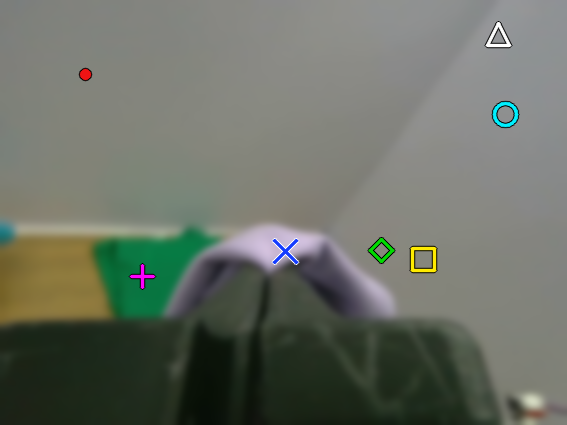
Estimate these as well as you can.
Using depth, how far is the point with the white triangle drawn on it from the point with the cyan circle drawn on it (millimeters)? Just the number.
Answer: 158
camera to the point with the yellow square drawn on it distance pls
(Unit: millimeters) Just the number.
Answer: 775
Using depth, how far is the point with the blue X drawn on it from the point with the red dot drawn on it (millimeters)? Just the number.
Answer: 506
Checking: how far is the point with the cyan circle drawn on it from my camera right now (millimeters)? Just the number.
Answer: 642
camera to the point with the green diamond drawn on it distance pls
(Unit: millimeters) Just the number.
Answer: 876
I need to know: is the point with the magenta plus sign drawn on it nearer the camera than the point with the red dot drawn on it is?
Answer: nope
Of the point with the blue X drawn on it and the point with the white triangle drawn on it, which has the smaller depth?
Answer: point with the blue X drawn on it
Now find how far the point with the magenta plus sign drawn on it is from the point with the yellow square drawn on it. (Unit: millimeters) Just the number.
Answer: 588
